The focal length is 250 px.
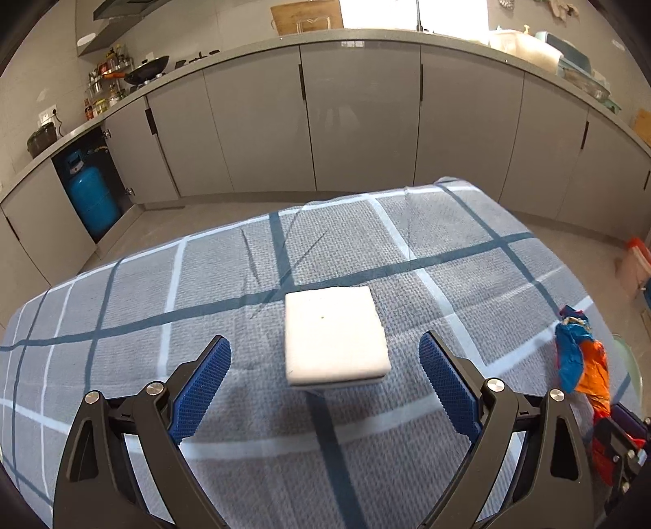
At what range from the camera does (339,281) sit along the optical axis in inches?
7.50

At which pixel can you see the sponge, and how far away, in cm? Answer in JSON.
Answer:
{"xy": [334, 333], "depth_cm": 13.4}

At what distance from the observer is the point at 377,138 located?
2.830 feet

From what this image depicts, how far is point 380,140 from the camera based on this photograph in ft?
2.840

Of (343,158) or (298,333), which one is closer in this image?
(298,333)

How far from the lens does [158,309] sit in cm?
18.3

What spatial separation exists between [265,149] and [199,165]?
38.2 cm

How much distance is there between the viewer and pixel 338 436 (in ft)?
0.385

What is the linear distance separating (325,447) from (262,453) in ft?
0.118

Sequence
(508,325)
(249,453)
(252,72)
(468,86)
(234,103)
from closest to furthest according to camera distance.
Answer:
(249,453) < (508,325) < (468,86) < (252,72) < (234,103)

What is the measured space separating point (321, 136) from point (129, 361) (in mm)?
970

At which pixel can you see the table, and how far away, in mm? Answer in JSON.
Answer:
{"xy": [121, 309], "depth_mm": 188}

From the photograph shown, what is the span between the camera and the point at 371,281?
0.189 m

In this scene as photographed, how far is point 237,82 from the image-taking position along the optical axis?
0.760m

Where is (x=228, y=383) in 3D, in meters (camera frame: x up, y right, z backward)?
(-0.073, -0.059, -0.138)

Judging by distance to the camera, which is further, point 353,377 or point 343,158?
point 343,158

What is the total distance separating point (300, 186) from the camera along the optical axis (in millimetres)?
1095

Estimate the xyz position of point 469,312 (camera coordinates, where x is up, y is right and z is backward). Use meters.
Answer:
(-0.033, 0.109, -0.161)

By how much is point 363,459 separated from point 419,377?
2.38 inches
